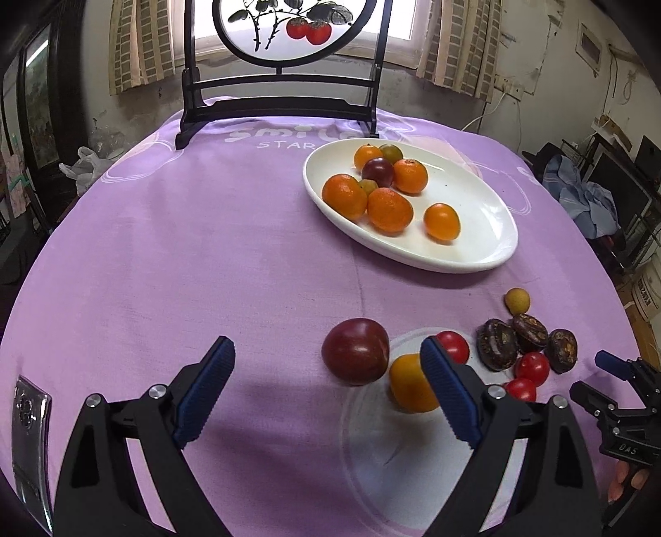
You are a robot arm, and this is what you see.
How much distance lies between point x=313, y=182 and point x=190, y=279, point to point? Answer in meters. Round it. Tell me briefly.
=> They're about 0.15 m apart.
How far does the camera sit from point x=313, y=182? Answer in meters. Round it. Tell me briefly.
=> Somewhere near 0.25 m.
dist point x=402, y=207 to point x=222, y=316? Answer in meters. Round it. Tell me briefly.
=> 0.17 m
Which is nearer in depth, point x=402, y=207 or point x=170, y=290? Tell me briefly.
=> That's point x=170, y=290.
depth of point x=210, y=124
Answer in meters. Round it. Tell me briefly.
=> 0.43 m or so.
